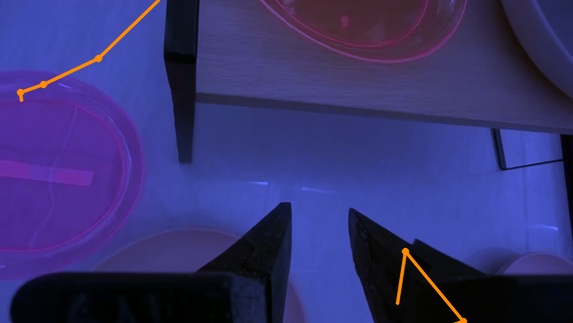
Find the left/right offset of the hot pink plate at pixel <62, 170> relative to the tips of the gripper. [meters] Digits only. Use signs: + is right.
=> -0.197
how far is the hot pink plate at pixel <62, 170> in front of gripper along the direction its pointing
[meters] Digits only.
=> 0.122
